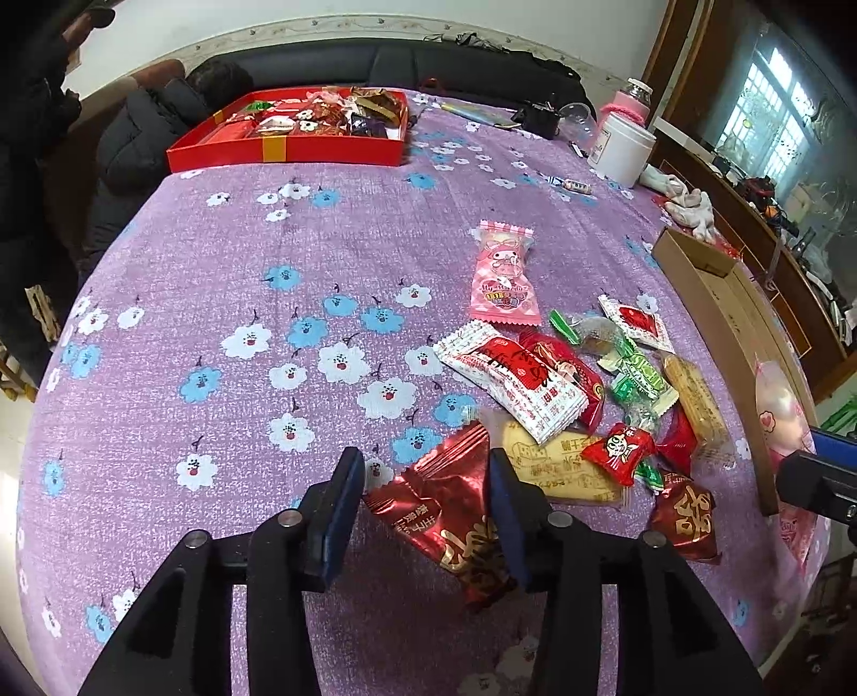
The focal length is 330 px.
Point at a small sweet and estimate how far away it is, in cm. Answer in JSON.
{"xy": [542, 400], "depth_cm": 14.2}
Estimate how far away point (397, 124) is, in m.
0.336
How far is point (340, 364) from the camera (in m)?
0.160
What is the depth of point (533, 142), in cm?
37.7
